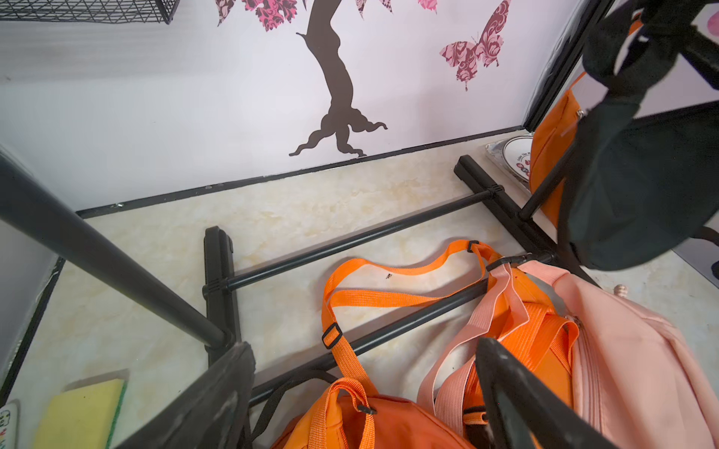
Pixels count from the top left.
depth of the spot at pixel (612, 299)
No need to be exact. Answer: 33 centimeters
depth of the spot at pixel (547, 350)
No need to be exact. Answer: 34 centimeters
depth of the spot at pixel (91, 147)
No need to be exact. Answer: 44 centimeters
